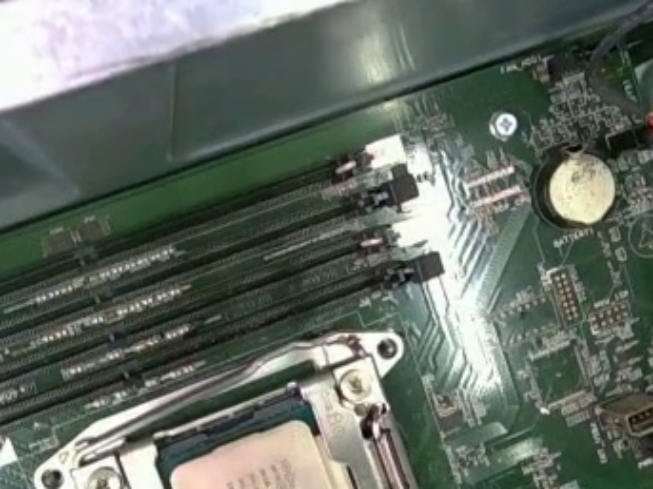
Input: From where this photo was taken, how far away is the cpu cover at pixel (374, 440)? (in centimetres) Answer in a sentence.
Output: The cpu cover at pixel (374, 440) appears at a camera distance of 19.9 centimeters.
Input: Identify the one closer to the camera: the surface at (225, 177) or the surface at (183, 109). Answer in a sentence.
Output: Comparing the surface at (225, 177) and the surface at (183, 109), the smaller distance from the camera belongs to the surface at (183, 109).
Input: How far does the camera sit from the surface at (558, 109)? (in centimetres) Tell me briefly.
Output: The surface at (558, 109) sits 22.0 centimeters from the camera.
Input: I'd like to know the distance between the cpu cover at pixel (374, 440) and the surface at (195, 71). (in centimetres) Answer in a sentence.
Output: The Euclidean distance from the cpu cover at pixel (374, 440) to the surface at (195, 71) measures 12.3 centimeters.
